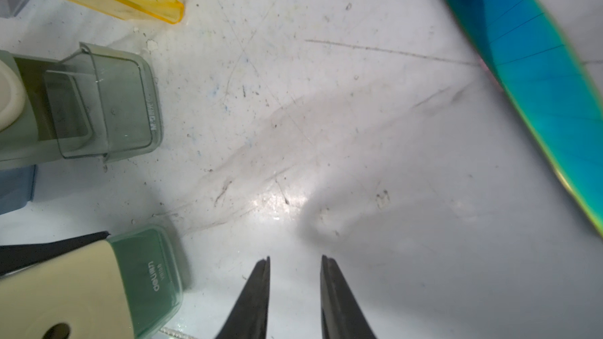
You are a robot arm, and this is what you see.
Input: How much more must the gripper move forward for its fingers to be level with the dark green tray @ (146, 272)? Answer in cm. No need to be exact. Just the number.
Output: 2
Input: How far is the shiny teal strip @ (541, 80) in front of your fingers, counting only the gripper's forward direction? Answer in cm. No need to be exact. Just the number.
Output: 1
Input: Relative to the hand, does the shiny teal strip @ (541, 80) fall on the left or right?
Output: right
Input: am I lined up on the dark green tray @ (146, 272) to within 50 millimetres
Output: no
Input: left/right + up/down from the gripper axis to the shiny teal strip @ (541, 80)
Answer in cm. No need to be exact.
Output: right by 8; up by 7
